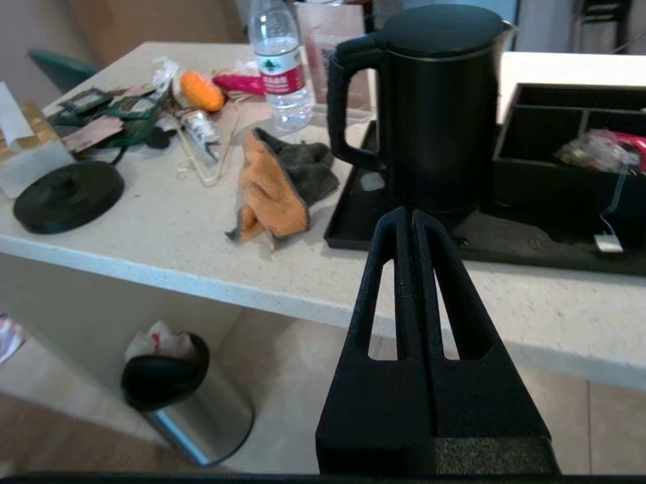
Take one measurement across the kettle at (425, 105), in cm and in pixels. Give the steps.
Physical size ~ 17.2 cm
Opposite edges: (328, 90), (496, 116)
Size in pixels = sqrt((496 - 328)**2 + (116 - 90)**2) = 170 px
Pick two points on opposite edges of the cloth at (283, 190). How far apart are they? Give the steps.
Physical size ~ 10.0 cm
Opposite edges: (239, 183), (322, 198)
Size in pixels = sqrt((322 - 239)**2 + (198 - 183)**2) = 84 px
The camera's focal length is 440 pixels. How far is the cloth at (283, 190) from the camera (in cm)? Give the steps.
Depth = focal length * physical size / size in pixels = 440 * 10.0 / 84 = 52.4 cm
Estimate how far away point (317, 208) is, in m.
0.533
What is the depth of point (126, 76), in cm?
90.4
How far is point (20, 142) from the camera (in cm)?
59.4
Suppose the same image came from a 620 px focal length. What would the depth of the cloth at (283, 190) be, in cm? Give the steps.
Depth = focal length * physical size / size in pixels = 620 * 10.0 / 84 = 73.8 cm
